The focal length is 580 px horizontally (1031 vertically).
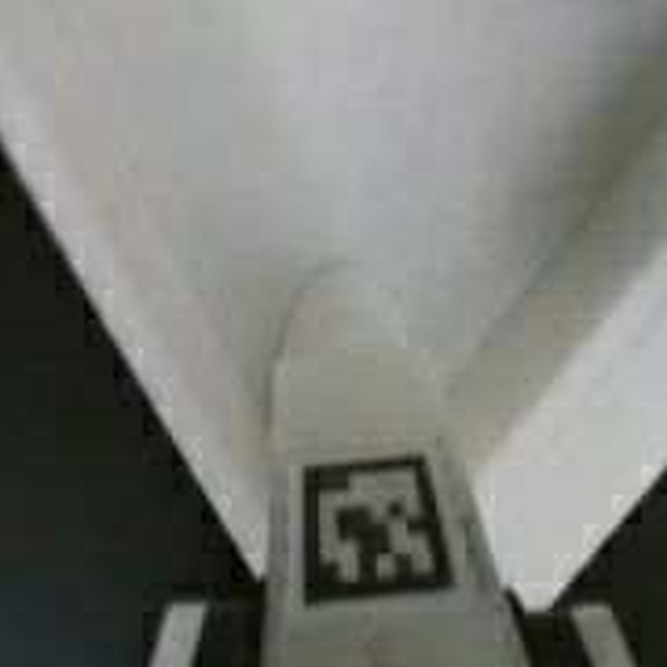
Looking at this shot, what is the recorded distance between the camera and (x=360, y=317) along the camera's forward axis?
124 mm

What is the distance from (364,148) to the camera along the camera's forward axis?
0.440 feet

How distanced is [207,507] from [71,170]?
6.4 centimetres

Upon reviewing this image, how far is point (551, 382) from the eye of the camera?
0.121 metres

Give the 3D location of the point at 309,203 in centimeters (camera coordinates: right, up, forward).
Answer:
(-0.6, 1.7, 13.6)

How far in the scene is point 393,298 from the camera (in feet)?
0.464

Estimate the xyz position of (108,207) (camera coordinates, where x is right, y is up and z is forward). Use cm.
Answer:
(-4.4, 1.4, 11.5)

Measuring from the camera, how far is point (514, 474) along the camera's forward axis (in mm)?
123

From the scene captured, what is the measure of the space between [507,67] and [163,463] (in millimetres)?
101

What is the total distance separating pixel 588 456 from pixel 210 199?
0.296 feet

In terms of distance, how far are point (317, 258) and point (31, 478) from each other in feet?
0.258

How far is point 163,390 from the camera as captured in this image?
4.51 inches

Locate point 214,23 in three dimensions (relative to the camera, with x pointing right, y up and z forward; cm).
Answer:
(-2.6, 3.8, 12.7)

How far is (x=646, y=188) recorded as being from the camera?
12.8 centimetres

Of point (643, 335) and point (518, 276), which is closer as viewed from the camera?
point (643, 335)

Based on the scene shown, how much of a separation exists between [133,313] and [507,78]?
3.41 inches

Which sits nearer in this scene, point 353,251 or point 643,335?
point 643,335

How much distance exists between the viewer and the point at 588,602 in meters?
0.165

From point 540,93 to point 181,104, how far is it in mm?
82

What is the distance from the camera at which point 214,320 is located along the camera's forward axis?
0.460 feet

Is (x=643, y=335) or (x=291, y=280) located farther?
(x=291, y=280)
